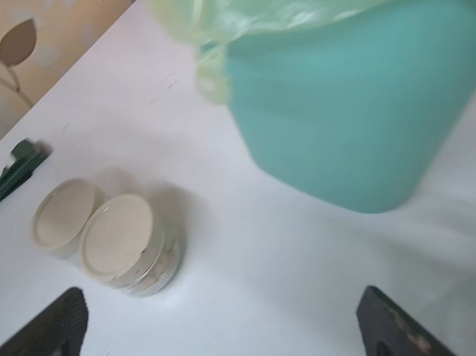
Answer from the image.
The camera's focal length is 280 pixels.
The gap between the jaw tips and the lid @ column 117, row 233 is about 0.21 meters.
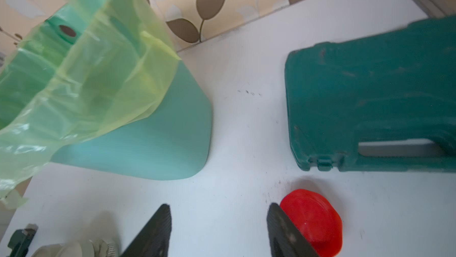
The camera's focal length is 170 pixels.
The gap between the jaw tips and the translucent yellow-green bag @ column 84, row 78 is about 0.14 meters.
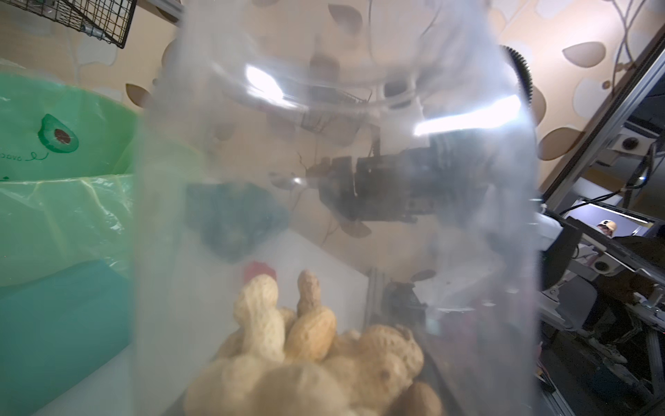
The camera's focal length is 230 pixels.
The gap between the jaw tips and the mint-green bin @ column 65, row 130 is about 0.41 meters.
